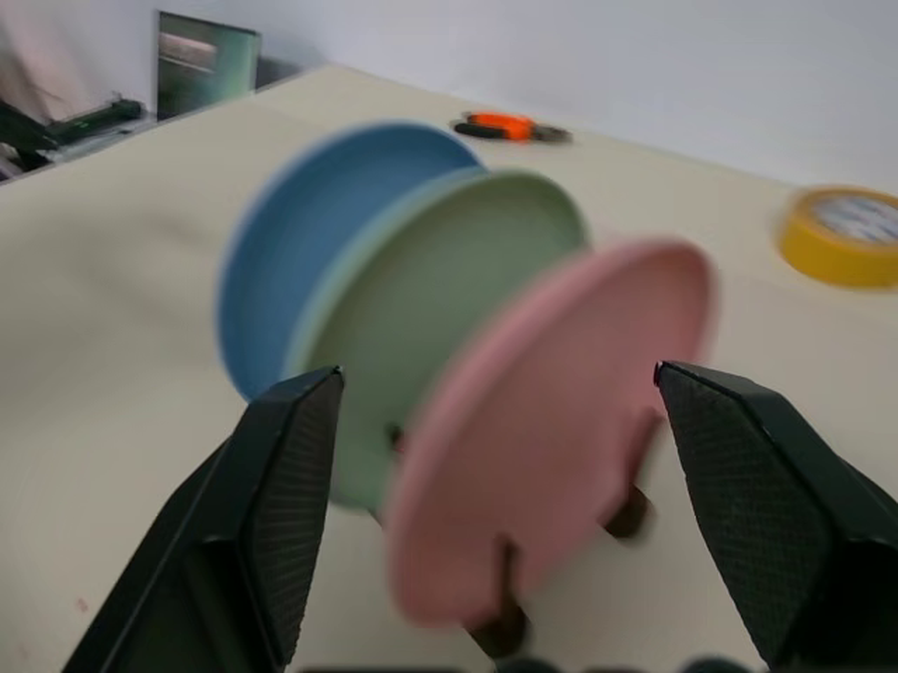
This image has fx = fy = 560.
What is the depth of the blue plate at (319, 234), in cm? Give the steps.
Physical size ≈ 14.3 cm
Edges: (219, 337), (425, 126)
Apparent size = √((425 − 219)² + (337 − 126)²) = 295 px
Depth = focal length × physical size ÷ apparent size = 560 × 14.3 ÷ 295 = 27.1 cm
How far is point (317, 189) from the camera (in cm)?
25.7
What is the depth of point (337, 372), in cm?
10.1
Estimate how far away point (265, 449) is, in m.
0.070
